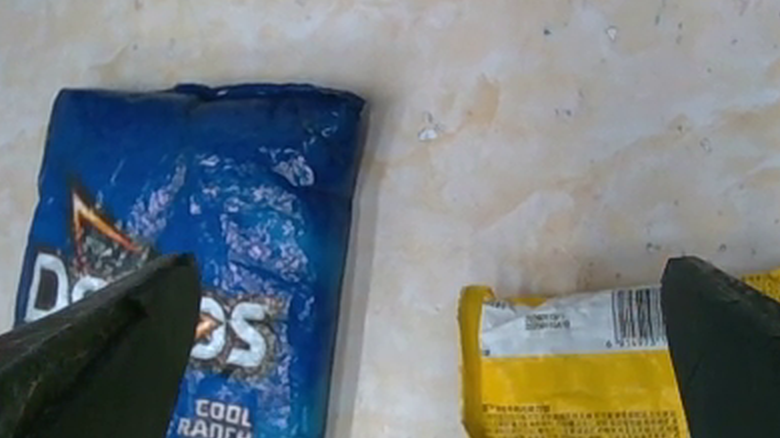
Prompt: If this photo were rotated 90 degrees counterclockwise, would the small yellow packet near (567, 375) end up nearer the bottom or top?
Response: Top

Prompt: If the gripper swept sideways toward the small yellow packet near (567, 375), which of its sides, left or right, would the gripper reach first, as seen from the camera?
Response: Left

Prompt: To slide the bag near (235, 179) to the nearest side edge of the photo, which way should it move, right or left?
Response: Left

